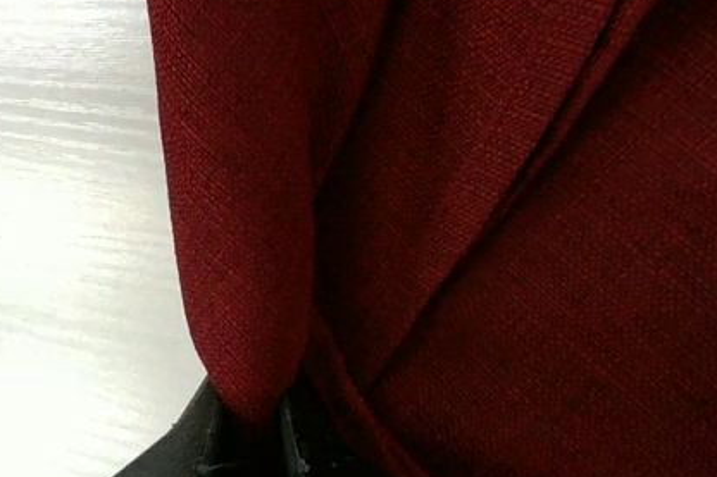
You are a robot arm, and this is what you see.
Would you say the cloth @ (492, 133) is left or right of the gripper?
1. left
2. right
2. right
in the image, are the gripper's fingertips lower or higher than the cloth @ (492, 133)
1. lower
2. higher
1. lower
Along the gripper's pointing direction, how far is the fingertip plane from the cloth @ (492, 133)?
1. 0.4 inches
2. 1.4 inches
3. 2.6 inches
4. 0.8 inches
4. 0.8 inches
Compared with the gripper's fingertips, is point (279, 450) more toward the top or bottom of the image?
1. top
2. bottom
2. bottom
